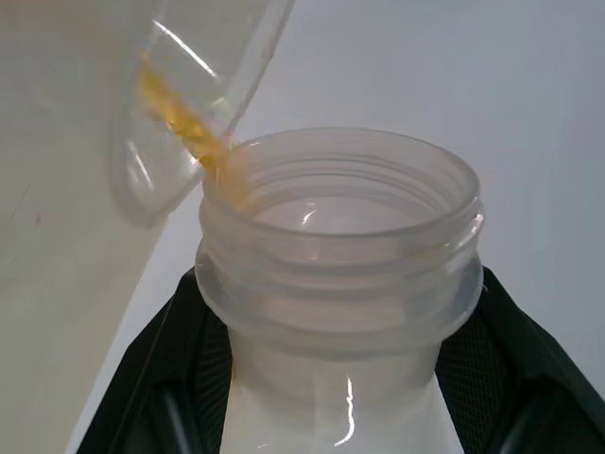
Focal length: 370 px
How long would a straight line from the spot at pixel [503, 370] to the spot at pixel [509, 390] be? Answer in m.
Around 0.003 m.
Looking at this photo, what's the depth of the spot at pixel [211, 315]? Answer in m.
Around 0.067 m.
Compute the depth of the spot at pixel [194, 325] in camera coordinates. Answer in m.
Around 0.065 m.
